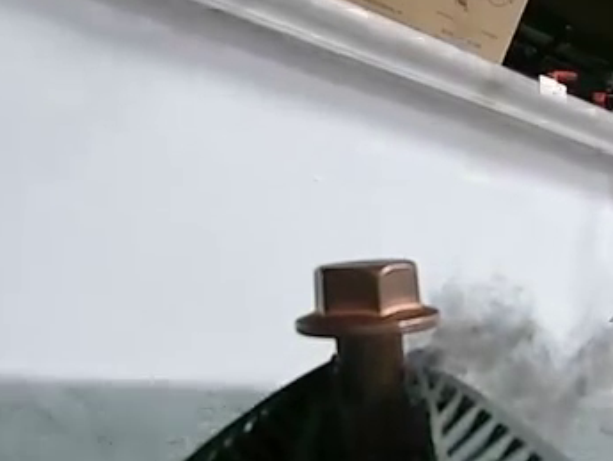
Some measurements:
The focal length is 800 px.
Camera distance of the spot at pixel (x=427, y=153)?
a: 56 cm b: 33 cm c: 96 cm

a

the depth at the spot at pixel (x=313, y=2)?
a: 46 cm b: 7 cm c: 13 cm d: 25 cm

a

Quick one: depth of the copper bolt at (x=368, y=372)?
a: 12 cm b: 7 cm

a

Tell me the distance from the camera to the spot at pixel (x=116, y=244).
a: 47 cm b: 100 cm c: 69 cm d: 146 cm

a

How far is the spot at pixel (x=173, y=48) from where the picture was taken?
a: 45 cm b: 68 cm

a

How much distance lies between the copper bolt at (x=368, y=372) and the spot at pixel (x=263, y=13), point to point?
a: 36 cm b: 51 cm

a

